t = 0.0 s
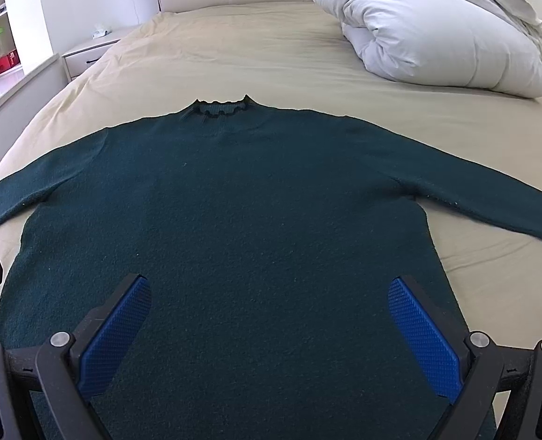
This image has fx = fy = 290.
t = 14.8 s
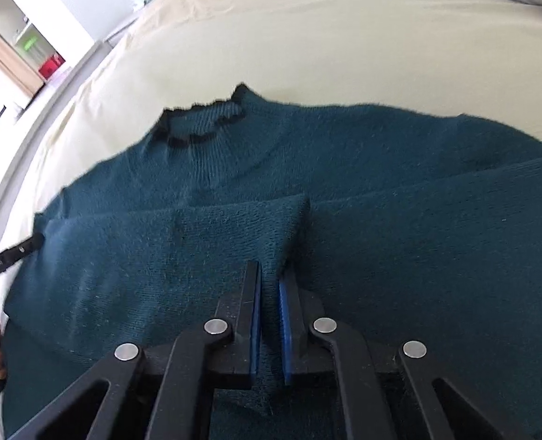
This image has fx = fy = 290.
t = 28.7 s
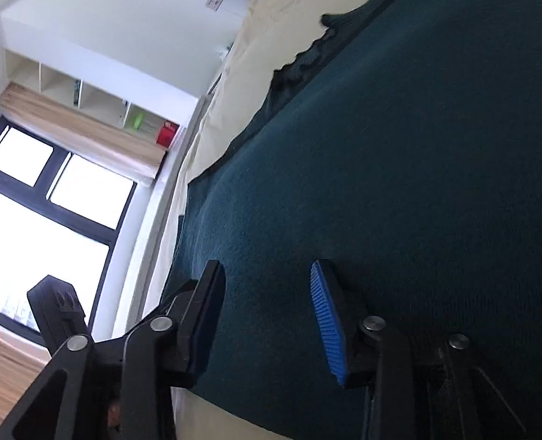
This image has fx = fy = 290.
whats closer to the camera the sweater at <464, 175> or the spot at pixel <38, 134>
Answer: the sweater at <464, 175>
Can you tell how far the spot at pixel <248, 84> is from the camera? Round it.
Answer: 14 inches
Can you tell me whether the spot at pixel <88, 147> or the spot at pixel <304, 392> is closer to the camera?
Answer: the spot at pixel <304, 392>
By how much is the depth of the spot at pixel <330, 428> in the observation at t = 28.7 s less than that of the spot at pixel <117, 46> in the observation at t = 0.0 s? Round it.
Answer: 31 inches
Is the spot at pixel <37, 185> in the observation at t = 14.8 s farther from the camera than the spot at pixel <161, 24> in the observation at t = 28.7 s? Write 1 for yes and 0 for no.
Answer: 0
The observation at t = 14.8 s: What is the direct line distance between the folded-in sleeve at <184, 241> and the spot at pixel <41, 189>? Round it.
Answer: 13 inches
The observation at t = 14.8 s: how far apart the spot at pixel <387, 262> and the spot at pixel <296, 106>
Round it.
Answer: 5 inches
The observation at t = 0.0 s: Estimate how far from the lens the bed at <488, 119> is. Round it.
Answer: 18 inches
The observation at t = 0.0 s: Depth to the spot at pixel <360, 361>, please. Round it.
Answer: 8 inches
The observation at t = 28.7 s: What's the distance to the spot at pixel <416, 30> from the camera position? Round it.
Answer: 4 inches
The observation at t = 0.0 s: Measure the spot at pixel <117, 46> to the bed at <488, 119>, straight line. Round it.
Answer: 48 inches
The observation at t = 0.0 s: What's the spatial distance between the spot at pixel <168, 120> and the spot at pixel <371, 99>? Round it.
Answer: 14 inches
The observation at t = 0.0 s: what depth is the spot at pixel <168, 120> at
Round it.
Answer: 17 inches
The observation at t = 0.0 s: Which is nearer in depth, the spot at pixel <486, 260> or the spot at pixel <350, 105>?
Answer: the spot at pixel <486, 260>
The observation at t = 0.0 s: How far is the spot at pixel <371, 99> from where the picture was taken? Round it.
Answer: 19 inches
